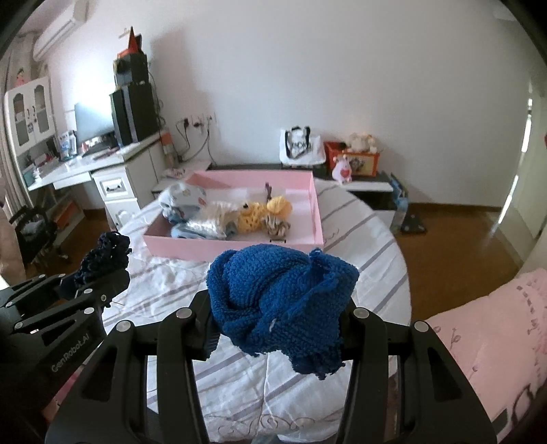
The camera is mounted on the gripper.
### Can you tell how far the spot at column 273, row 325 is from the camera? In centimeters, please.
6.7

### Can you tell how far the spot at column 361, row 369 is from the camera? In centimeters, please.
4.8

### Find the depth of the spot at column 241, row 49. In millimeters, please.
1033

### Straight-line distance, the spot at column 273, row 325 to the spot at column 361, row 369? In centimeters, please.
3.4

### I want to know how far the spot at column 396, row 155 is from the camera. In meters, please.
1.440

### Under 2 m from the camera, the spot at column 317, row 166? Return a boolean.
True

